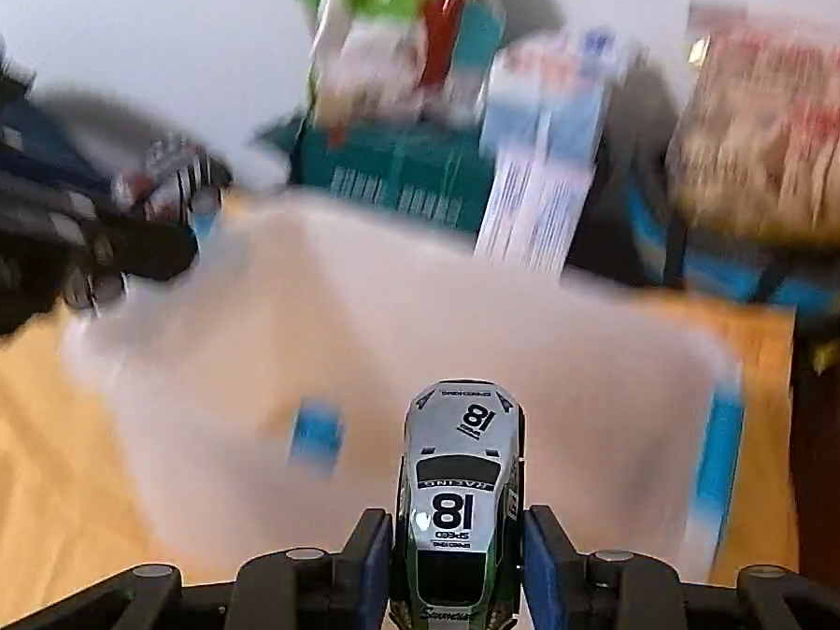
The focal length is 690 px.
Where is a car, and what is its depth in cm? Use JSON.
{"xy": [456, 546], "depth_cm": 11.7}
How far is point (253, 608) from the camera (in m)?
0.078
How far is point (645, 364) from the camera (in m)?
0.273
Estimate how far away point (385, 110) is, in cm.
54.5
